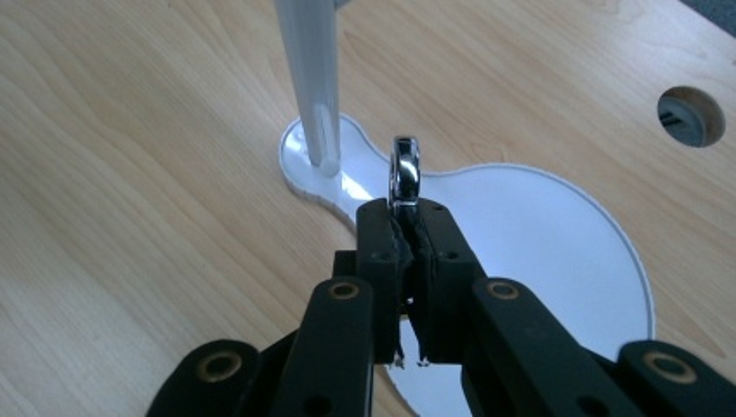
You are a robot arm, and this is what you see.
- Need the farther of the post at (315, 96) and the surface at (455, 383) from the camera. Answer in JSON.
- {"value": "surface at (455, 383)"}
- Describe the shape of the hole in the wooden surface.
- The hole in the wooden surface is round.
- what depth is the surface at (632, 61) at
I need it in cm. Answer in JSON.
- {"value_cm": 28.2}
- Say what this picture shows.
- A black gripper holds a shiny metal ring above a wood-grain table, where a white base with a pale upright post stands near a hole in the tabletop.
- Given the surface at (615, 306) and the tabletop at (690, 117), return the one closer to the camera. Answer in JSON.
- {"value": "surface at (615, 306)"}
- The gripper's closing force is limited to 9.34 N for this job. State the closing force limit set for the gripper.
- The gripper's closing force limit is 9.34 N.
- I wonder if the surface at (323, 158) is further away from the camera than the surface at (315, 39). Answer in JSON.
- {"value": true}
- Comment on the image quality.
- The image is a little soft and grainy, with a bright reflection on the white base.
